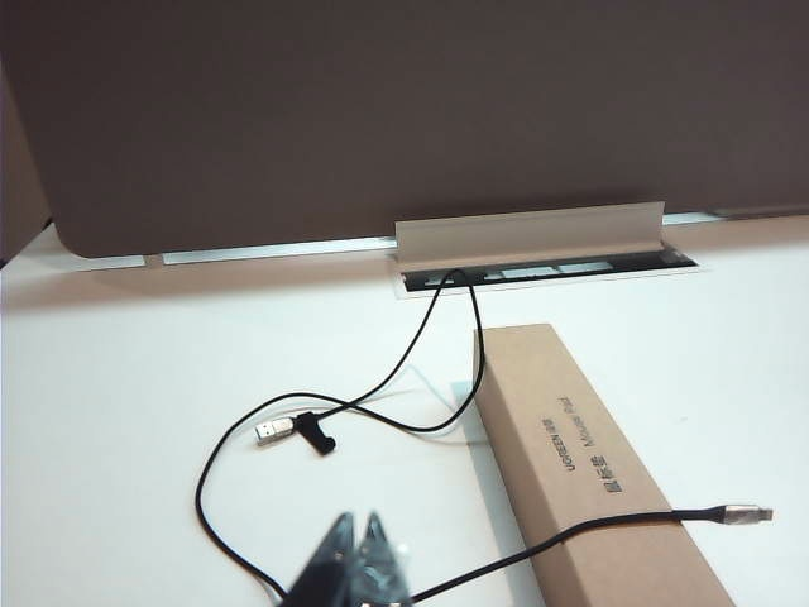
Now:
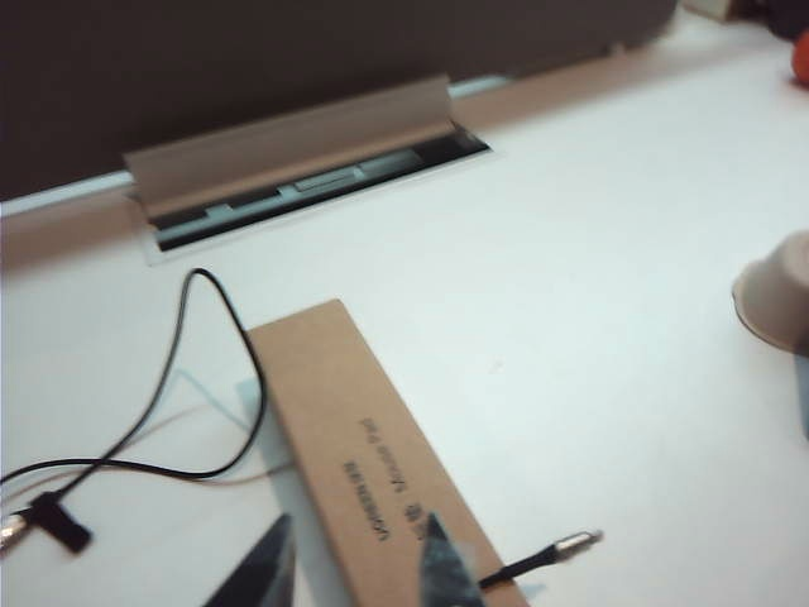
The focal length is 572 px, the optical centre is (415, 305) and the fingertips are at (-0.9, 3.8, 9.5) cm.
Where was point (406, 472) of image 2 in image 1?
[594, 435]
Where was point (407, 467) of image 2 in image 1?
[595, 433]
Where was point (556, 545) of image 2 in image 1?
[726, 507]
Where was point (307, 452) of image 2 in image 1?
[513, 406]
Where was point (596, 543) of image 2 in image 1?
[763, 519]
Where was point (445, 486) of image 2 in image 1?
[627, 450]
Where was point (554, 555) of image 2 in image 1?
[722, 513]
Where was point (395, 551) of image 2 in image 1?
[579, 479]
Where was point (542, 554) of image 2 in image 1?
[712, 510]
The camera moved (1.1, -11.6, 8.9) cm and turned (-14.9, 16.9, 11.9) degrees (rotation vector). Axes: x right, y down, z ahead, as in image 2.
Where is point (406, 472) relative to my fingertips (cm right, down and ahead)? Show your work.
In image 1: (594, 435)
Lens distortion: small
With the camera's turn undone = (594, 435) rotated by (14.9, -16.9, -11.9) degrees = (425, 262)
Parallax in y = 262 - 472 = -210 px
Pixels from centre = 262 - 305 = -43 px
Depth = (focal length * move down - pixels from centre * move ahead) / parallax = (572 * (-11.6) - (-43) * 8.9) / (-210) = (-6635.2 - (-382.7)) / (-210) = -6252.5 / (-210) = 29.8 cm
Right of the camera = (x - centre x) * depth / focal length = (406 - 415) * 29.8 / 572 = -0.5 cm
Down from the camera = (y - centre y) * depth / focal length = (472 - 305) * 29.8 / 572 = 8.7 cm
From the fingertips = (right, down, depth) - fingertips = (-0.5, 8.7, 29.8) - (-0.9, 3.8, 9.5) = (0.4, 4.9, 20.3) cm
Would the fingertips close on that exact spot? no
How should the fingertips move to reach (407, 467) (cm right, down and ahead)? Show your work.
In image 1: (595, 433)
Lens distortion: small
With the camera's turn undone = (595, 433) rotated by (14.9, -16.9, -11.9) degrees = (425, 260)
Parallax in y = 260 - 467 = -207 px
Pixels from centre = 260 - 305 = -45 px
Depth = (focal length * move down - pixels from centre * move ahead) / parallax = (572 * (-11.6) - (-45) * 8.9) / (-207) = (-6635.2 - (-400.5)) / (-207) = -6234.7 / (-207) = 30.1 cm
Right of the camera = (x - centre x) * depth / focal length = (407 - 415) * 30.1 / 572 = -0.4 cm
Down from the camera = (y - centre y) * depth / focal length = (467 - 305) * 30.1 / 572 = 8.5 cm
From the fingertips = (right, down, depth) - fingertips = (-0.4, 8.5, 30.1) - (-0.9, 3.8, 9.5) = (0.5, 4.7, 20.6) cm
Would the fingertips close on that exact spot? no
